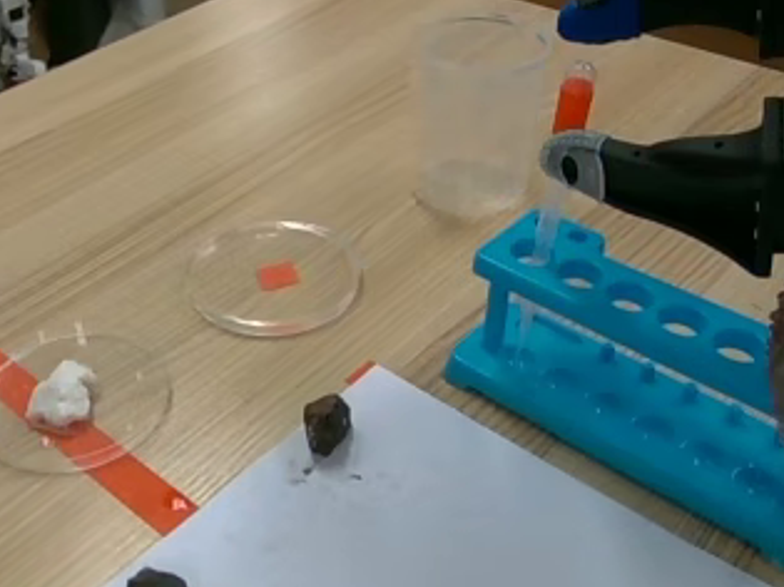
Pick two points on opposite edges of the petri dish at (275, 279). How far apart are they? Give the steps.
Actual size ≈ 9.1 cm
Opposite edges: (187, 279), (359, 279)
Size in pixels = 359 − 187 = 172 px
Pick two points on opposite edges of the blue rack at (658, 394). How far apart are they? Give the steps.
Actual size ≈ 7.8 cm
Opposite edges: (613, 466), (706, 299)
Size in pixels = √((706 − 613)² + (466 − 299)²) = 191 px
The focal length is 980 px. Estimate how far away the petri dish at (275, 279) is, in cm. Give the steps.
Distance = focal length × actual size / size in pixels = 980 × 9.1 / 172 = 51.8 cm
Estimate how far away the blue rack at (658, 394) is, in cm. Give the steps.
Distance = focal length × actual size / size in pixels = 980 × 7.8 / 191 = 40.0 cm
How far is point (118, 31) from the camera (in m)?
2.521
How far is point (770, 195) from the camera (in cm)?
29.5
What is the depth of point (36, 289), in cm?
51.9
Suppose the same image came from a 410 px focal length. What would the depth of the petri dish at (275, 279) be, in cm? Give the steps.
Distance = focal length × actual size / size in pixels = 410 × 9.1 / 172 = 21.7 cm
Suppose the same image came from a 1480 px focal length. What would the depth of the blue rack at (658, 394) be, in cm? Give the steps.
Distance = focal length × actual size / size in pixels = 1480 × 7.8 / 191 = 60.4 cm
